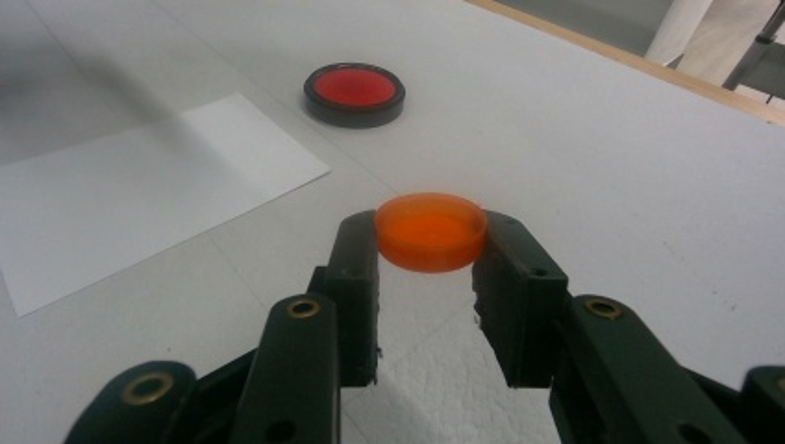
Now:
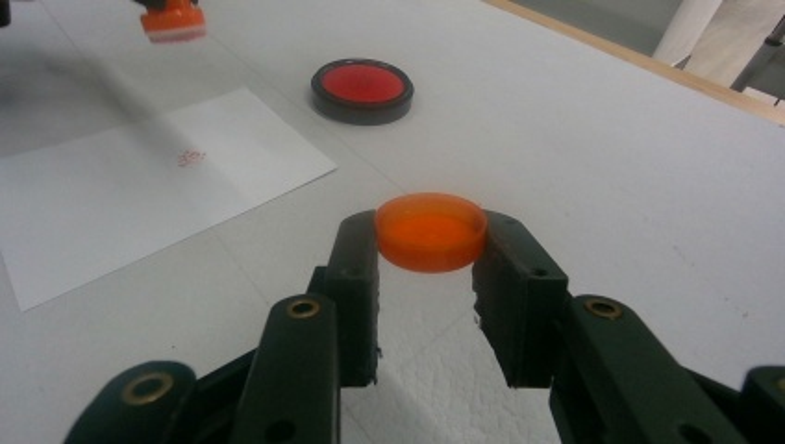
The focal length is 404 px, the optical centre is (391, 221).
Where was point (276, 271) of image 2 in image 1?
[271, 273]
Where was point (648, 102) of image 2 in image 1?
[638, 101]
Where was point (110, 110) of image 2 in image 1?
[104, 117]
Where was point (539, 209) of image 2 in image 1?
[530, 208]
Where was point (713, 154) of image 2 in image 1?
[702, 151]
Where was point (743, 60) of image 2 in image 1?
[735, 58]
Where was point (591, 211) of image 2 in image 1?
[582, 209]
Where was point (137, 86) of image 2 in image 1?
[132, 93]
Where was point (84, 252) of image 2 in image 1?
[80, 258]
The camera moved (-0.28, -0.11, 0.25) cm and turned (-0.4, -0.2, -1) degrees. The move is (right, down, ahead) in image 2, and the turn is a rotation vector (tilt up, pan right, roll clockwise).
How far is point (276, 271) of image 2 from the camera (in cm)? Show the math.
In image 1: (271, 273)
Lens distortion: small
With the camera's turn undone = (271, 273) rotated by (0.4, 0.2, 1) degrees = (272, 268)
Parallax in x = 272 - 276 = -4 px, too small to triangulate
Depth by eye: about 17.3 cm
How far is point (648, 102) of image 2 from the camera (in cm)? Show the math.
In image 1: (638, 101)
Lens distortion: small
With the camera's turn undone = (638, 101) rotated by (0.4, 0.2, 1) degrees = (643, 102)
Parallax in x = 643 - 648 = -5 px, too small to triangulate
Depth by eye: about 31.7 cm
